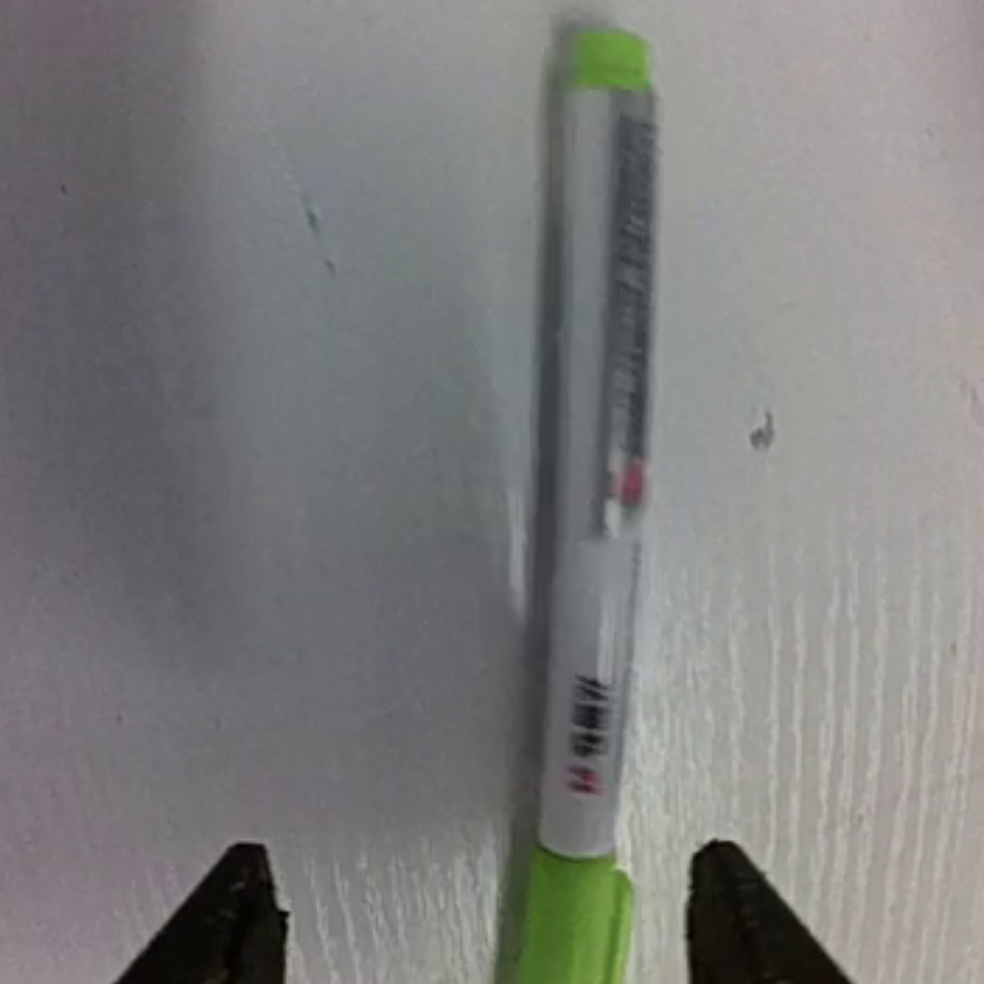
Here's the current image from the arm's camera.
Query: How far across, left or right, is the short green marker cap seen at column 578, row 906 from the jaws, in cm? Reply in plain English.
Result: Measured sideways from the fingers, the position of the short green marker cap seen at column 578, row 906 is 1.1 cm right.
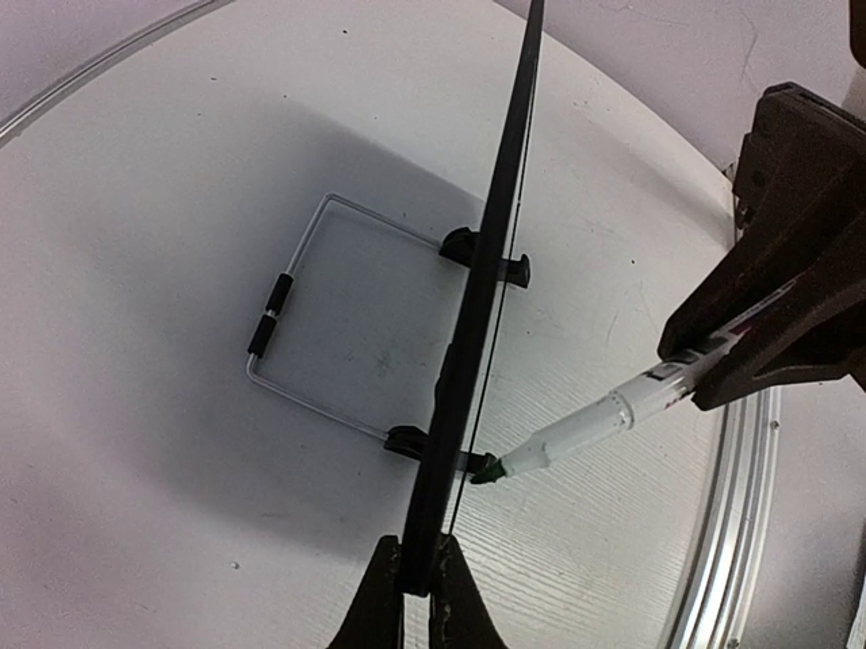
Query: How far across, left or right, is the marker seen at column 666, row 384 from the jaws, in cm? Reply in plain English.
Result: Measured sideways from the fingers, the position of the marker seen at column 666, row 384 is 5.4 cm right.
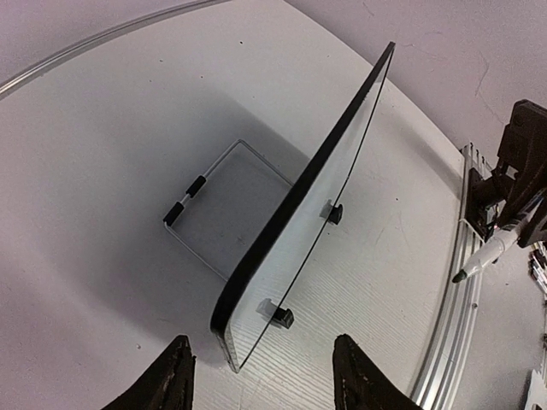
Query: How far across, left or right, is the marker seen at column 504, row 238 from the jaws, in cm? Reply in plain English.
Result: Measured sideways from the fingers, the position of the marker seen at column 504, row 238 is 10.5 cm right.
